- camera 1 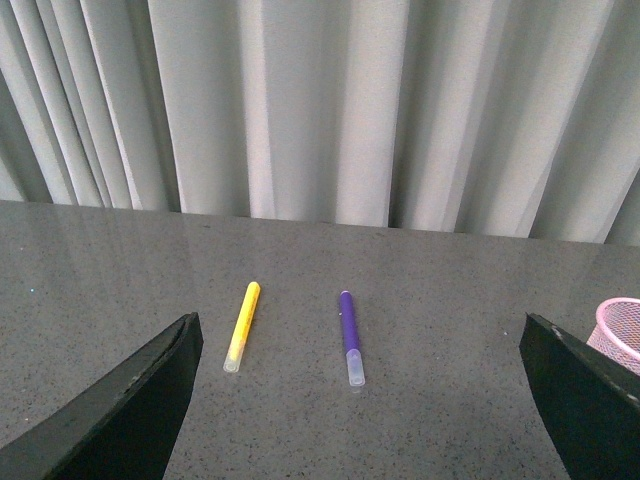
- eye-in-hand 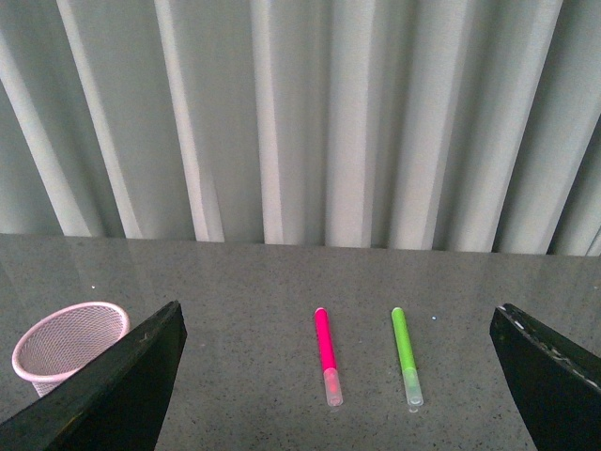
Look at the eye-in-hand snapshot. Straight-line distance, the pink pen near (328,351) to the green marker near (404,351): 0.087 m.
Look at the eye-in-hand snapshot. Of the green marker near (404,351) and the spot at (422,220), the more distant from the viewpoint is the spot at (422,220).
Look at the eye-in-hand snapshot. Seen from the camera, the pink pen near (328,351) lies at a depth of 0.425 m.
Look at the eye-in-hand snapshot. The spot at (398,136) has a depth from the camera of 0.585 m.
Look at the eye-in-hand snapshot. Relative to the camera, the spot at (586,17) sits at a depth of 0.457 m.
